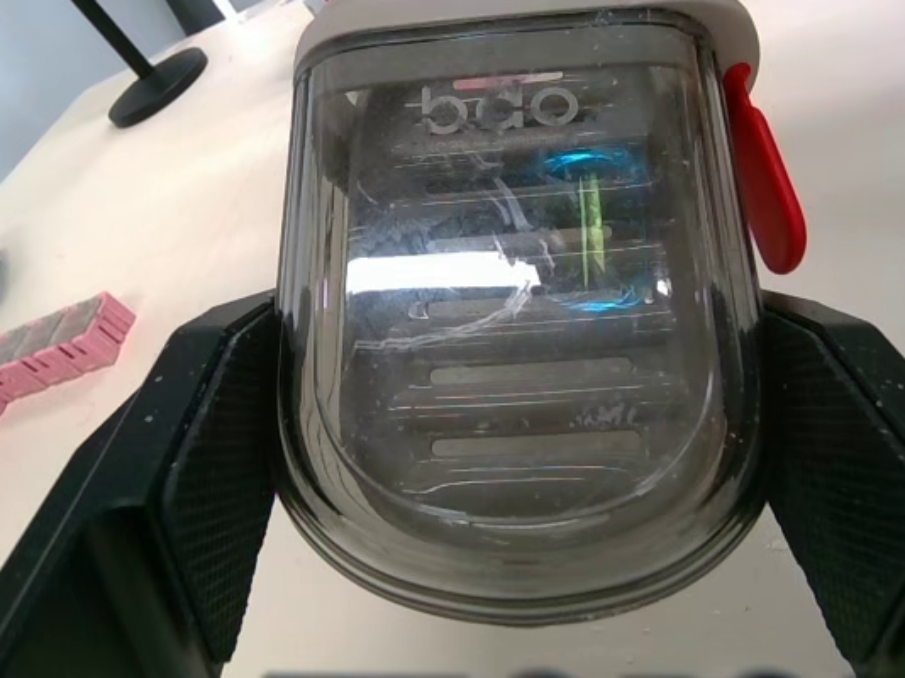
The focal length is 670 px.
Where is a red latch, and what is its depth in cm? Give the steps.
Location: (771, 204)
Edges: (727, 73), (792, 269)
Span in the image = sqrt((792 - 727)^2 + (269 - 73)^2) = 206 px
Actual span ≈ 3.2 cm
Depth = focal length * actual span / span in the image = 670 * 3.2 / 206 = 10.4 cm
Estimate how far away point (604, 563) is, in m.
0.078
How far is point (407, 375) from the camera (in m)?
0.087
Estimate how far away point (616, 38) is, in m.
0.096
